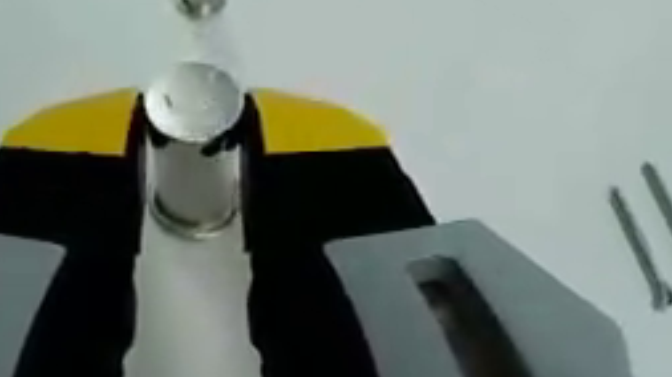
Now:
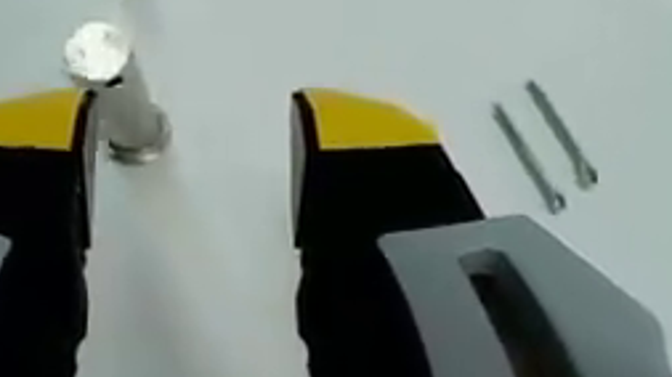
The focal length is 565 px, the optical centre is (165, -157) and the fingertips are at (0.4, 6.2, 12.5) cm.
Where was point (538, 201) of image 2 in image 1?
[647, 296]
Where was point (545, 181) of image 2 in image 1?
[657, 275]
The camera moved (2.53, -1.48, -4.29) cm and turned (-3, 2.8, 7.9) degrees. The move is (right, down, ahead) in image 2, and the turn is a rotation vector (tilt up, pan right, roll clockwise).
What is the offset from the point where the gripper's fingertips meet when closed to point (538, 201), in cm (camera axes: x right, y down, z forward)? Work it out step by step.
Match in image 1: (647, 296)
Lens distortion: too large to triangulate
Depth by eye ≈ 13.6 cm
Right of the camera ≈ 13.2 cm
Down from the camera ≈ 12.6 cm
Offset = (right, down, depth) - fingertips = (13.2, 12.6, 13.6) - (0.4, 6.2, 12.5) = (12.8, 6.4, 1.1) cm
Between the fingers? no
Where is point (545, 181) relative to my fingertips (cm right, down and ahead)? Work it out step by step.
Match in image 1: (657, 275)
Lens distortion: too large to triangulate
Depth by eye ≈ 14.0 cm
Right of the camera ≈ 13.6 cm
Down from the camera ≈ 12.1 cm
Offset = (right, down, depth) - fingertips = (13.6, 12.1, 14.0) - (0.4, 6.2, 12.5) = (13.2, 5.9, 1.5) cm
Between the fingers? no
